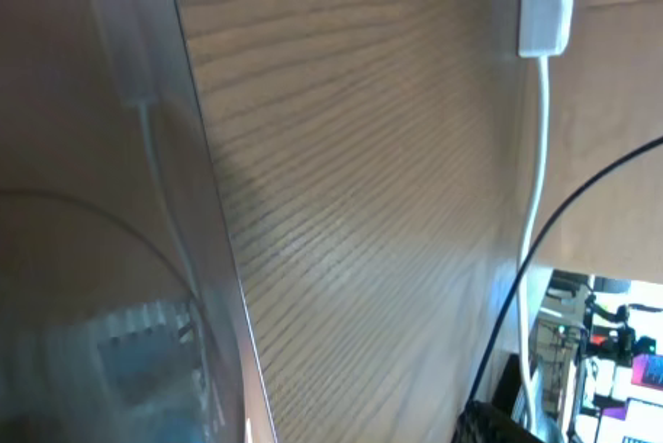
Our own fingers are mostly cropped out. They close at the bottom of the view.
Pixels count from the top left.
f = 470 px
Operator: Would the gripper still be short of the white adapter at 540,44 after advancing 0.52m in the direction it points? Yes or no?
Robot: No
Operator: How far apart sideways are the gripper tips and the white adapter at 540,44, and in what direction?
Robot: Probably 0.157m right.
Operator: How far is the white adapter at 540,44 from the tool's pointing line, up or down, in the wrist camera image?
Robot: Estimate: 0.065m up.
